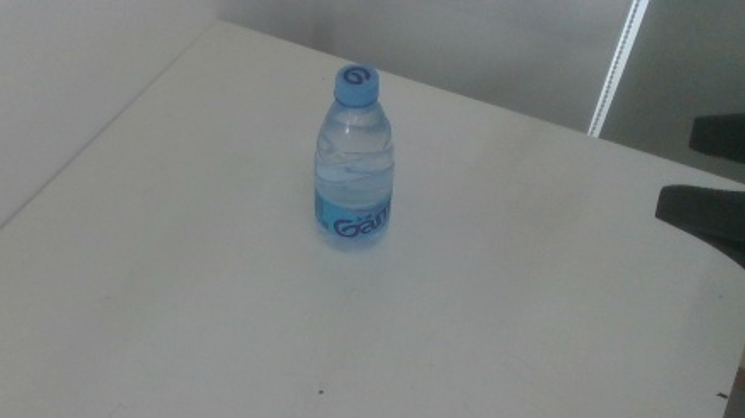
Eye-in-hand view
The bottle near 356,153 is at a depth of 582 mm.
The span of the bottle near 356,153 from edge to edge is 59 mm.
